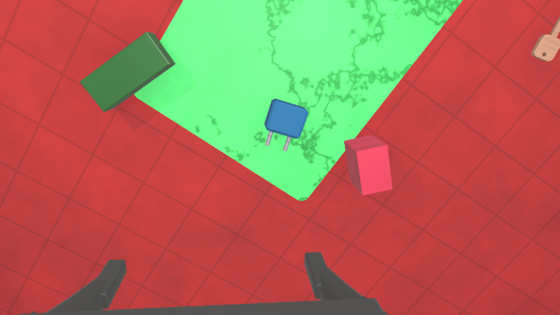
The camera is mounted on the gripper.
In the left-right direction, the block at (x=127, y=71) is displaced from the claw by 8.7 centimeters to the left.
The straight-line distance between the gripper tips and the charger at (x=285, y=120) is 18.5 centimeters.
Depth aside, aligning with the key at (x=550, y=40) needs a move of 31.3 centimeters to the right and 10.5 centimeters up.
